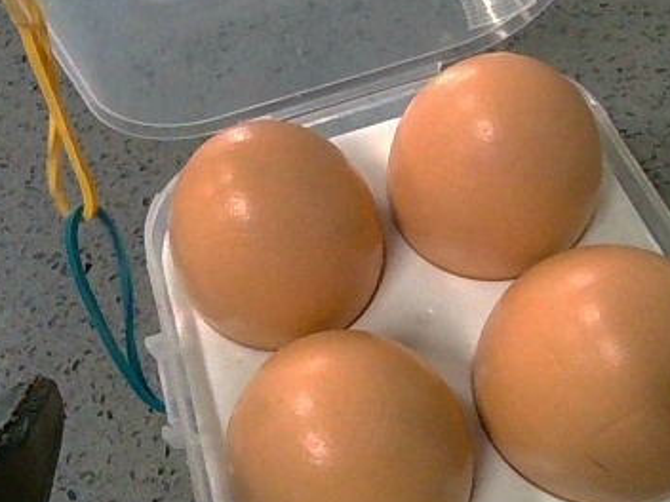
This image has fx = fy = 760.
[request] Depth to the egg at (347, 436), please.
Options: 7.1 centimetres | 11.2 centimetres
[reply] 11.2 centimetres
[request] to point at the egg at (347, 436) how must the gripper move in left right and up down
[reply] Left by 0.0 centimetres, down by 1.3 centimetres
